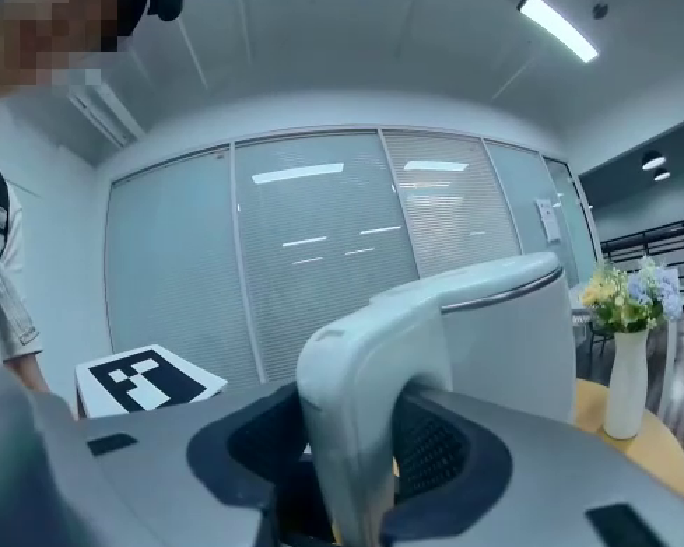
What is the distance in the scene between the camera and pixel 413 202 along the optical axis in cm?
136.5

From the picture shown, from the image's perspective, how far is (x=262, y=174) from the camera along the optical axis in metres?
1.269

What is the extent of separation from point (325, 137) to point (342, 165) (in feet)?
0.894

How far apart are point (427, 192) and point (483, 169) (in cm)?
71.5

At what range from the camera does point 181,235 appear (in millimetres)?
1153

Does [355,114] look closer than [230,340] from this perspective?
No

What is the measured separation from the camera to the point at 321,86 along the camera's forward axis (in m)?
1.451

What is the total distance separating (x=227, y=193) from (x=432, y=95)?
2.053 meters

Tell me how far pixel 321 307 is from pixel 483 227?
1.353 metres

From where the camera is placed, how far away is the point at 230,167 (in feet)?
4.099

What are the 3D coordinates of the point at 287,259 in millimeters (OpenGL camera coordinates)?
(-317, 81, -1211)

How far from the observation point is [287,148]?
1319mm

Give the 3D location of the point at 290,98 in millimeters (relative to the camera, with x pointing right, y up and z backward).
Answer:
(-433, 1397, -1396)

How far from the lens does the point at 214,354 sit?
1.080m

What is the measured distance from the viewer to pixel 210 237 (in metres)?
1.174

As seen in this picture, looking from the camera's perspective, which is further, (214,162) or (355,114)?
(355,114)

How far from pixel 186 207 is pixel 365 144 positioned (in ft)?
4.262

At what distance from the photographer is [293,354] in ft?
3.728

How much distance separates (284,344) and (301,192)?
92.5cm

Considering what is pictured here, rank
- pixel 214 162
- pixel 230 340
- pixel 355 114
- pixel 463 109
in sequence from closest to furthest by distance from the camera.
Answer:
pixel 230 340 → pixel 214 162 → pixel 355 114 → pixel 463 109

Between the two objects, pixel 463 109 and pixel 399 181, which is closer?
pixel 399 181

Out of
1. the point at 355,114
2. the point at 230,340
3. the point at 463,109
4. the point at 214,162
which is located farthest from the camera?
the point at 463,109

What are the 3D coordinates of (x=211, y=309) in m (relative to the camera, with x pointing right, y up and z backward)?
(-0.752, -0.207, -1.115)
